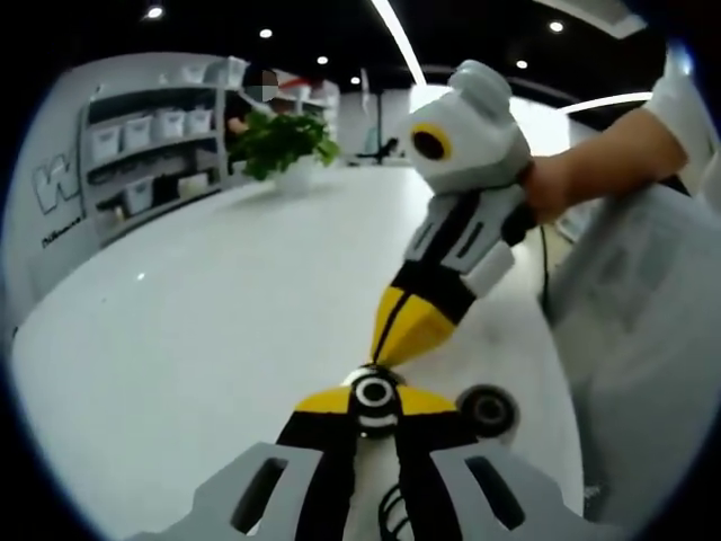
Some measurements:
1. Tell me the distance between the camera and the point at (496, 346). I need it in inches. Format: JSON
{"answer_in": 6.7}
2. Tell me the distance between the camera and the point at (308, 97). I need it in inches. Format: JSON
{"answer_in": 111.4}
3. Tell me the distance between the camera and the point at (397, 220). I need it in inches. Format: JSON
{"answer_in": 17.9}
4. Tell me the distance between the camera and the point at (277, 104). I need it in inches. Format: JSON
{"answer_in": 99.4}
